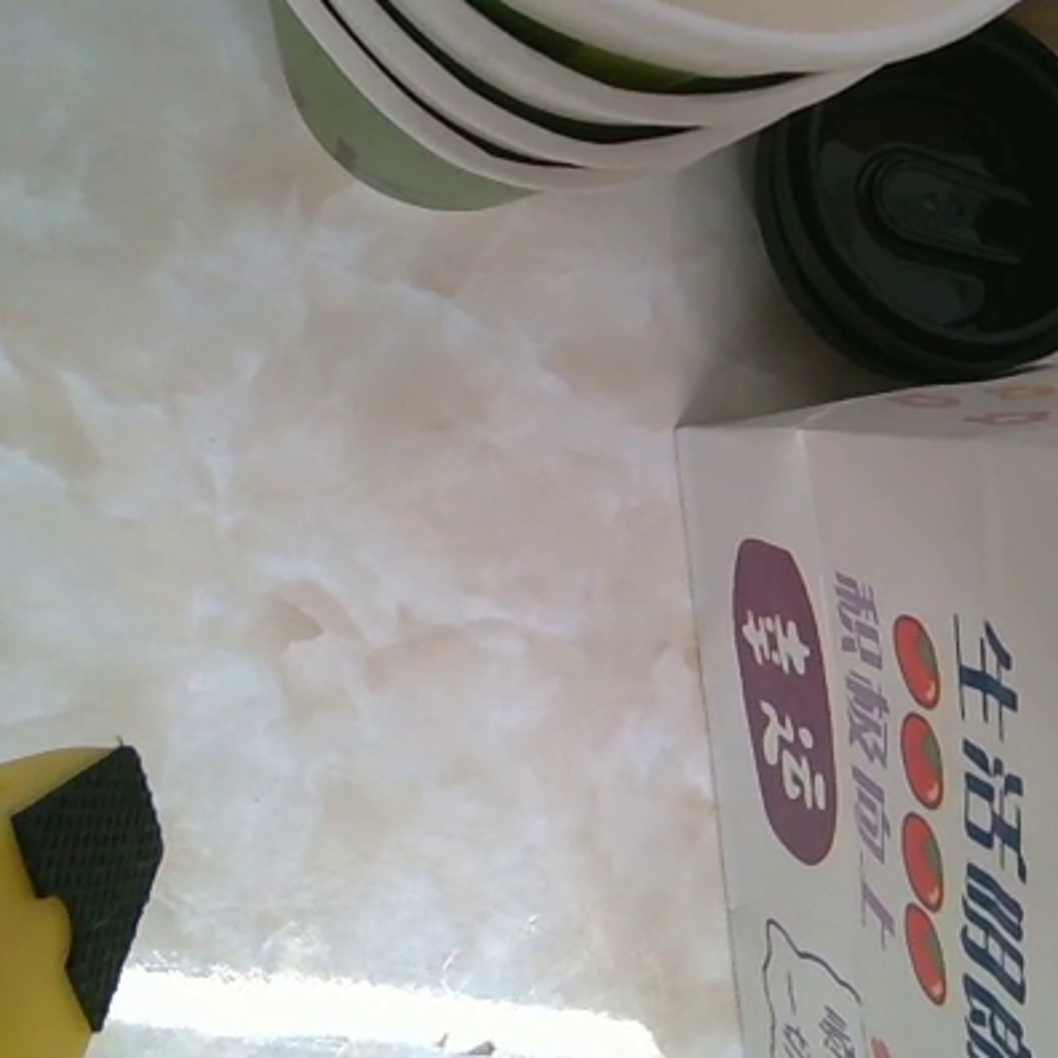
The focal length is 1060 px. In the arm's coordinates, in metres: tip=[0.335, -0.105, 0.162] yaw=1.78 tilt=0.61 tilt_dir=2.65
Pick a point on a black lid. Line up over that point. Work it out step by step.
Black lid: at (941, 209)
Where the gripper would land: (390, 578)
Error right in the picture ≈ 0.126 m
Error up in the picture ≈ 0.086 m
Picture right, in the arm's axes = (cos(yaw), sin(yaw)) = (cos(1.78), sin(1.78)) = (-0.208, 0.978)
Picture up, in the arm's axes = (-sin(yaw), cos(yaw)) = (-0.978, -0.208)
Move = error right × picture right + error up × picture up = 0.126 × (-0.208, 0.978) + 0.086 × (-0.978, -0.208) = (-0.110, 0.105) m
New position = tip + move = (0.335, -0.105) + (-0.110, 0.105) = (0.225, 0.000) m
Distance to move = √((-0.110)² + 0.105²) = 0.152 m
Lined up already (within 0.02 m)? 0.152 ≥ 0.02, so no
